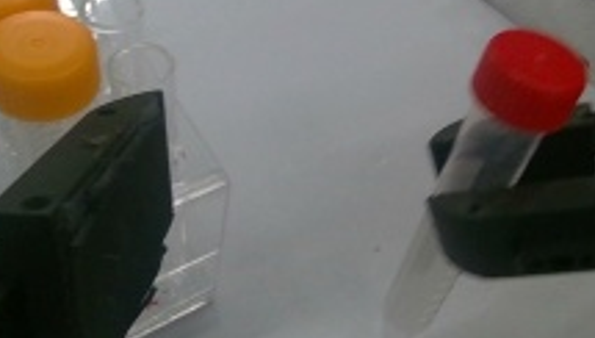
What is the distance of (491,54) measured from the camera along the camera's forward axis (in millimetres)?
118

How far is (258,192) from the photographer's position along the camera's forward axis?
24.9 cm

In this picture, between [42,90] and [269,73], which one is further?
[269,73]

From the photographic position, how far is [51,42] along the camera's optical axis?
0.375ft

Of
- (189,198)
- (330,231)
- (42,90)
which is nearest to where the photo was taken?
(42,90)

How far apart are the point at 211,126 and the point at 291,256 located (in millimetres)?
70

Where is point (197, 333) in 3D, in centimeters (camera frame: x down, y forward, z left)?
(5.5, 21.1, 3.3)

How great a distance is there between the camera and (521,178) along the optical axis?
0.507ft

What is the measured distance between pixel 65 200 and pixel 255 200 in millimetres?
180

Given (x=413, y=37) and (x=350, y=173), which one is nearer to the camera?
(x=350, y=173)

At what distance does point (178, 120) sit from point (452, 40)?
20.7 centimetres

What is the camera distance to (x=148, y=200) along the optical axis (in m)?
0.09

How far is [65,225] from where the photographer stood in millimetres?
65

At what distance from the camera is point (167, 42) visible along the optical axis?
292mm

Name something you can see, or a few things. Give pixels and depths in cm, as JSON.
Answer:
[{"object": "held tube", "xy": [491, 162], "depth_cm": 13.1}]

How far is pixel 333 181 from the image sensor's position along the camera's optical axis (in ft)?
0.85

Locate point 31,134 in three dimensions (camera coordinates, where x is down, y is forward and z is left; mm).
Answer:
(-7, 121, 53)

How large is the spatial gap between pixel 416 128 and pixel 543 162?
0.14 meters
